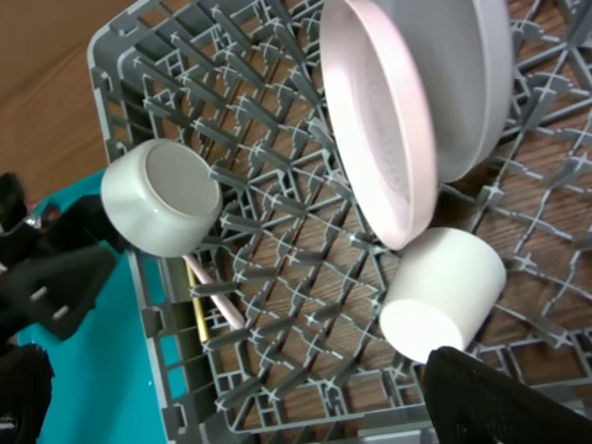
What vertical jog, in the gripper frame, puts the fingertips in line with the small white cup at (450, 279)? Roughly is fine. Down: 8 centimetres
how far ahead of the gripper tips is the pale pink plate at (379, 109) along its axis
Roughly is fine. 28 centimetres
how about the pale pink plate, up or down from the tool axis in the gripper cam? Up
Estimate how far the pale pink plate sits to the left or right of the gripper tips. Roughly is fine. Right: 12 centimetres
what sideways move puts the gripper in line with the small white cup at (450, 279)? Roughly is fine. Right: 15 centimetres
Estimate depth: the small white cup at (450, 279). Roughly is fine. 28 centimetres
